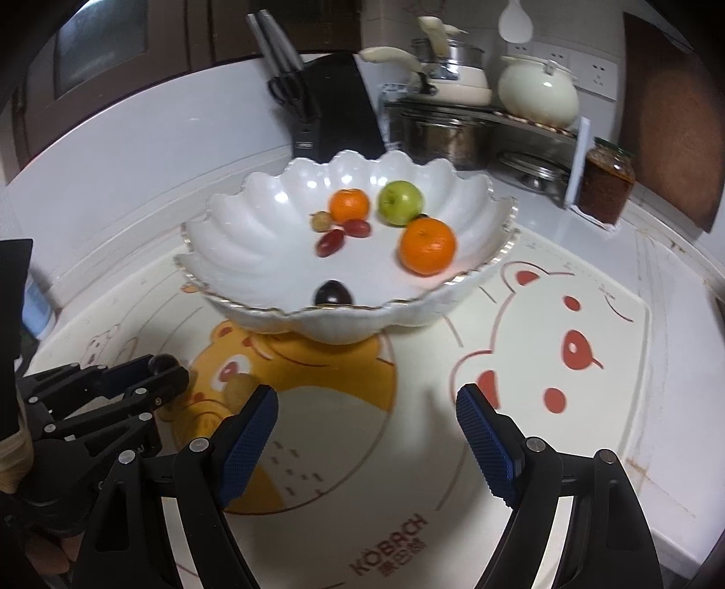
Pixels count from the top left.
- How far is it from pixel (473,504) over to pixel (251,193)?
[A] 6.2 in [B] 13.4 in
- B
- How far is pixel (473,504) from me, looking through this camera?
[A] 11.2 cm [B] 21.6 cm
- A
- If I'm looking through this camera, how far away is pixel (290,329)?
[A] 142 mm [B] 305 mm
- A
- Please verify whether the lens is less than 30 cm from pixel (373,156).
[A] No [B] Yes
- A
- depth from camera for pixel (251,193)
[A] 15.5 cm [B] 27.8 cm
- B
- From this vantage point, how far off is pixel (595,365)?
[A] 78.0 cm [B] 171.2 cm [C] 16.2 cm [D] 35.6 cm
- C
